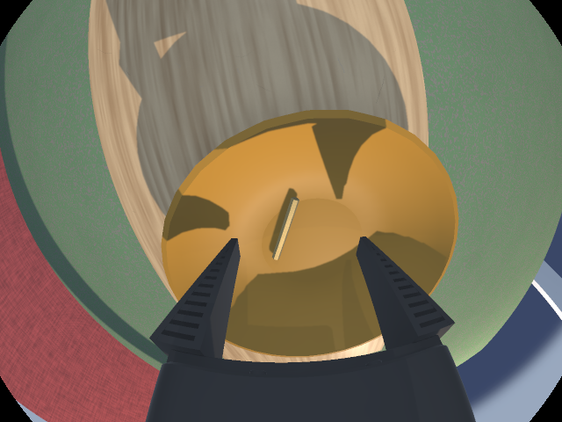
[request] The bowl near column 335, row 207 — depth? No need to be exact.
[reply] The depth is 13 cm.
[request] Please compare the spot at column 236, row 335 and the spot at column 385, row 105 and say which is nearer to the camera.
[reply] That would be the spot at column 385, row 105.
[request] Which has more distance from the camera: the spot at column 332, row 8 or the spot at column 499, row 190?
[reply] The more distant is the spot at column 499, row 190.
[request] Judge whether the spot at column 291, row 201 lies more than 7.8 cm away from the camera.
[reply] Yes
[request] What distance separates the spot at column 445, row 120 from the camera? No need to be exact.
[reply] Estimated at 10 cm.
